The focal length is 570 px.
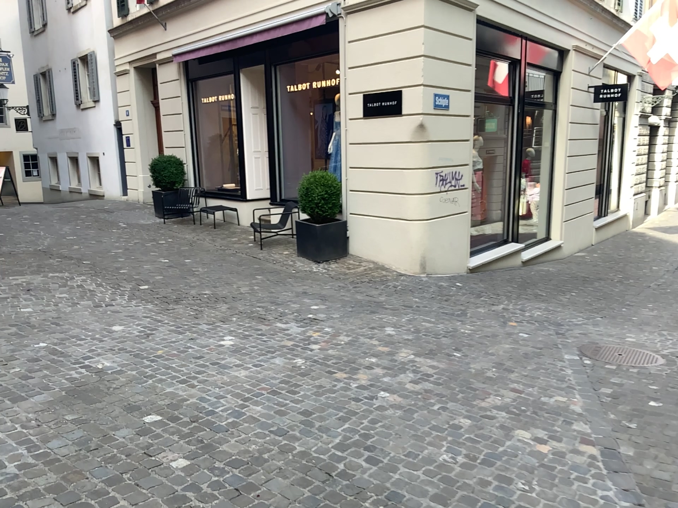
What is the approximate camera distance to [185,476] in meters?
2.67

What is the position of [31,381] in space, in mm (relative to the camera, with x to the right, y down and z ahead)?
(-1974, 830, 3707)

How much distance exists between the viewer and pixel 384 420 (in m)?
3.43

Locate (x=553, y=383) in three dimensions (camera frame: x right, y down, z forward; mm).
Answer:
(1678, 987, 4316)

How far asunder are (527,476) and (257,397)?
1.70m

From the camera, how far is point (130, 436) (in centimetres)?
303

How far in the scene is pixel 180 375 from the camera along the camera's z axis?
3.98 meters

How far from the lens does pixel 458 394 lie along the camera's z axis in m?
3.96

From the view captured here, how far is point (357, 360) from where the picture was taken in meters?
4.55

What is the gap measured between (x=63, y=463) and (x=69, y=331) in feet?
7.82

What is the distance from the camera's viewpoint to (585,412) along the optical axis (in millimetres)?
3752

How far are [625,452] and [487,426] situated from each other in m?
0.75

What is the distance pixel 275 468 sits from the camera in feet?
9.16

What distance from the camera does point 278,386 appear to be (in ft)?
12.7

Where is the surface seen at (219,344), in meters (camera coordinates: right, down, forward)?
(-0.95, 0.75, 4.76)
